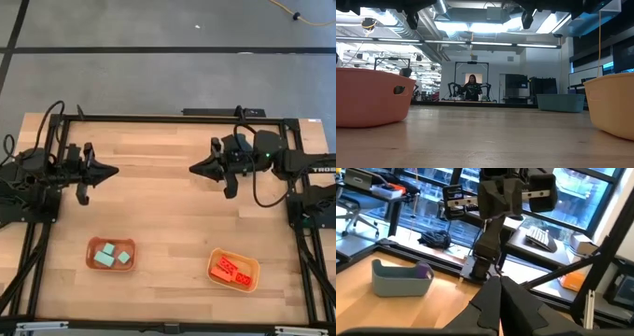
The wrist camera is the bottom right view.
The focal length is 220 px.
- For this image, determine the depth of the purple block at x=422, y=268. Give it in cm. Digits only.
= 58.7
- I want the one farther from the camera, point x=367, y=220 or point x=393, y=232.
= point x=367, y=220
- Of the two, point x=364, y=227 and the grey bin at x=400, y=280, which one is farther back?
= point x=364, y=227
- Which object, point x=631, y=199 or point x=413, y=233, has more distance to the camera?
= point x=413, y=233
- Determine whether point x=480, y=299 is positioned at a distance of less than 17 centimeters from the camera.
= Yes
- In this picture, how far from the camera is point x=520, y=313? Give it in cm. Digits only.
= 6.8
